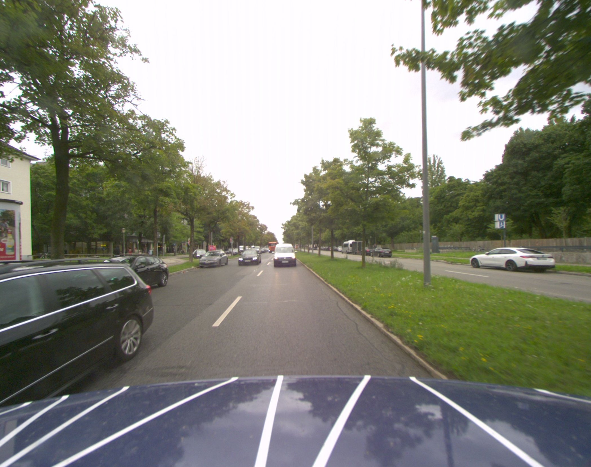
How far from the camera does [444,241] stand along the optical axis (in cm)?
5505

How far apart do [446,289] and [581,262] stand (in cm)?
1684

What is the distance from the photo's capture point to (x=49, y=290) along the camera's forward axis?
2555mm

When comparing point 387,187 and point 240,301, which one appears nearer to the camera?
point 240,301

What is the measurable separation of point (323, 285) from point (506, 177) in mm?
44100

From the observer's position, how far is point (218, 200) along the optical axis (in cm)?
2360

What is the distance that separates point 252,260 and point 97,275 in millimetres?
19426

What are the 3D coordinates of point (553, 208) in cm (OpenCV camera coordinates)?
(3534, -340, 3799)

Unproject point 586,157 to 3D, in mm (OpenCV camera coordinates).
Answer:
(32426, -8430, 31371)

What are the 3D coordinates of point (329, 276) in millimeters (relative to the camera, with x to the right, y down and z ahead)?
(1479, 1938, 11553)

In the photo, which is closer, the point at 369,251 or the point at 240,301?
the point at 240,301

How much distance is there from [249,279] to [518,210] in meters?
46.0

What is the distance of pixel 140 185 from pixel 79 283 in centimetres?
976

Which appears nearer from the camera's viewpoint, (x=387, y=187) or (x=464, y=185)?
(x=387, y=187)

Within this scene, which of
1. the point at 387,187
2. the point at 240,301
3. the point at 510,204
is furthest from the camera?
the point at 510,204

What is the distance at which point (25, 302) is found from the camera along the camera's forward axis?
228 cm

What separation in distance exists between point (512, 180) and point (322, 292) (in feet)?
147

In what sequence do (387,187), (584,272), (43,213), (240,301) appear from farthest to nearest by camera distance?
(43,213), (584,272), (387,187), (240,301)

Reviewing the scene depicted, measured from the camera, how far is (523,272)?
16227mm

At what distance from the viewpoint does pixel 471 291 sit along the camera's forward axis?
25.8ft

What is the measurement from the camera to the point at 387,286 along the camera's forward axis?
8.27 meters

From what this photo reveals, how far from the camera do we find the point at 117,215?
1483 inches

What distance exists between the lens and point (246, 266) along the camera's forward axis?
72.6 ft
